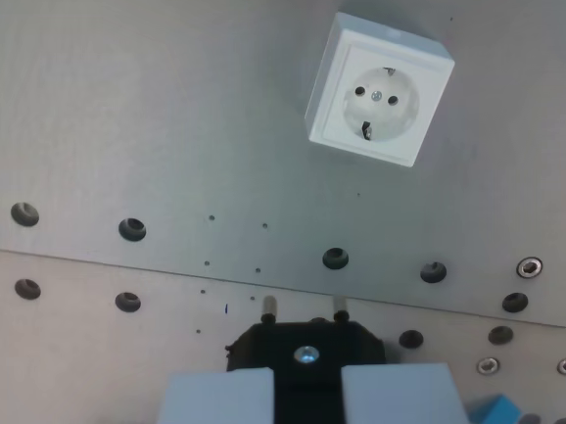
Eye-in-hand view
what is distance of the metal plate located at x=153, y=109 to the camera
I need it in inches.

about 14.5 in

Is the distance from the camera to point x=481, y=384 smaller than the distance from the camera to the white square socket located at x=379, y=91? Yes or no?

no

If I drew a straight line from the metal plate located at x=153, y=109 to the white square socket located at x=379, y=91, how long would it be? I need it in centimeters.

about 13.8 cm

